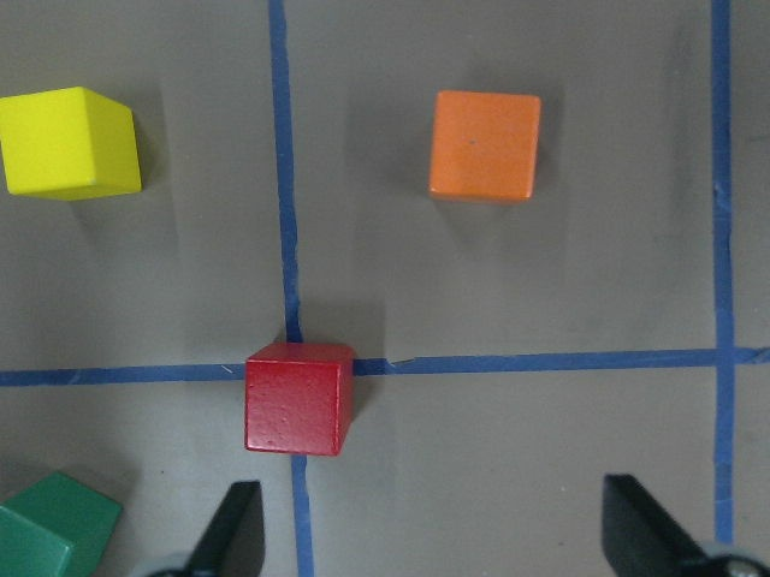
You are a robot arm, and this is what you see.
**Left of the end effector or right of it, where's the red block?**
left

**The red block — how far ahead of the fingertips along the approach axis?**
11.8 cm

